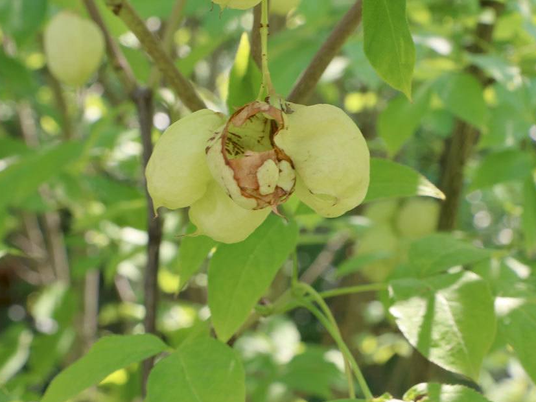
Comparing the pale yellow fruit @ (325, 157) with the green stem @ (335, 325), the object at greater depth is the green stem.
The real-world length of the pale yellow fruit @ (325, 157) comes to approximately 31 millimetres.
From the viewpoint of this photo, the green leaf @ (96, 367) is 357 millimetres away.
